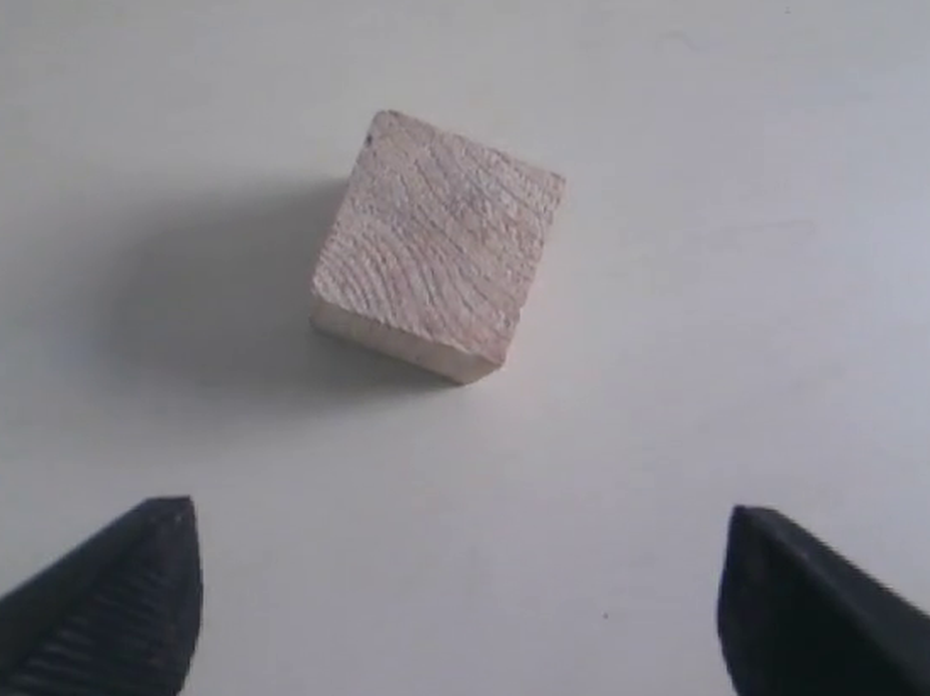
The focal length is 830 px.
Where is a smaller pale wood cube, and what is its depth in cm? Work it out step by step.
Location: (429, 256)
Edge pixels: (339, 213), (529, 285)
Size in the image = √((529 - 339)² + (285 - 213)²) = 203 px
Real size ≈ 4.8 cm
Depth = focal length · real size / size in the image = 830 · 4.8 / 203 = 19.6 cm
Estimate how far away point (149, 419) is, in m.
0.231
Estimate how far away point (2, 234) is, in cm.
23.2
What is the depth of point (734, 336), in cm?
26.3
